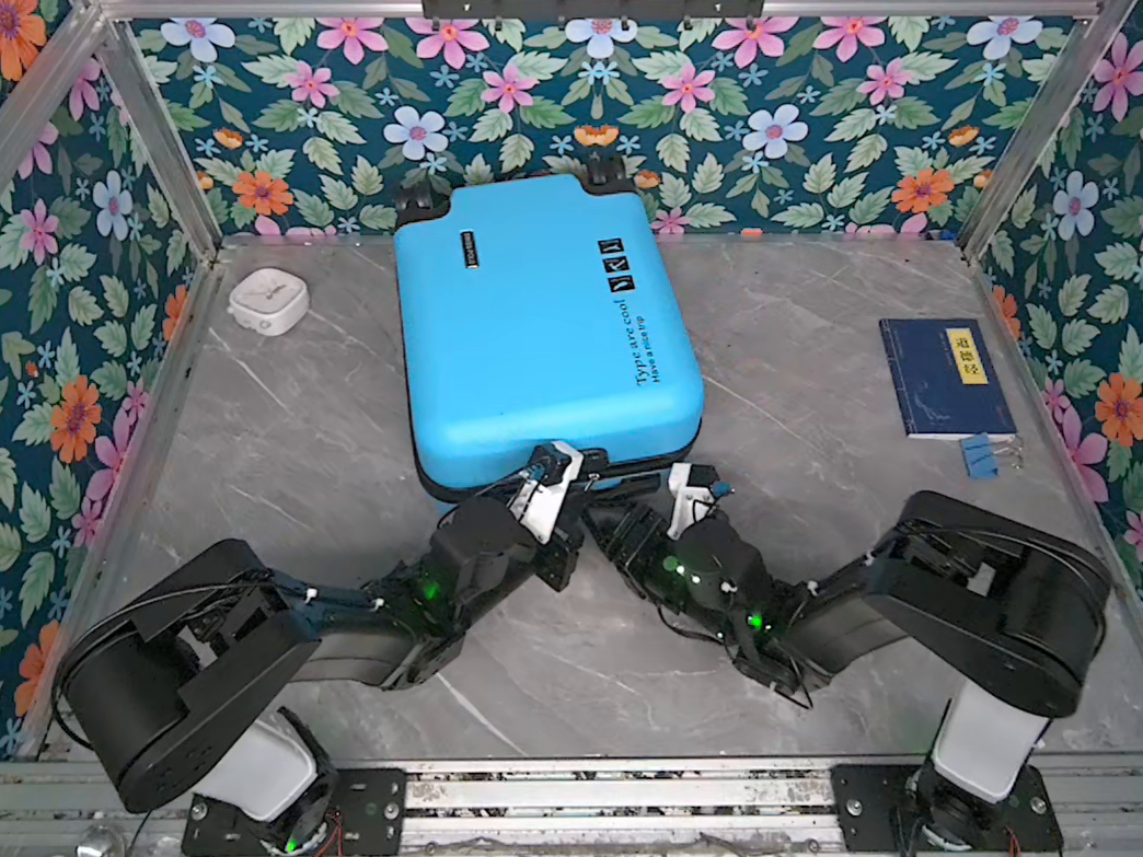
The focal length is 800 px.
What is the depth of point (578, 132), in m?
1.12
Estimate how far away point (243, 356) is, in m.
1.09
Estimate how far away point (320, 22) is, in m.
0.98
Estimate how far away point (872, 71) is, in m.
1.04
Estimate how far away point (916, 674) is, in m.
0.83
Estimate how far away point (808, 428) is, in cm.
102.0
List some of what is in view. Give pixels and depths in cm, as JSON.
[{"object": "dark blue book", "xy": [945, 374], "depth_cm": 106.0}, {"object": "white round device", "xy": [266, 301], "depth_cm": 110.1}, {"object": "black coat hook rail", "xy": [563, 7], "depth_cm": 93.2}]
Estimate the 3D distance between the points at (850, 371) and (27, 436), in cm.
99.0
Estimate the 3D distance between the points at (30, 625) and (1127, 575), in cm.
124.4
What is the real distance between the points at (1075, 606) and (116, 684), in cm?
56.4
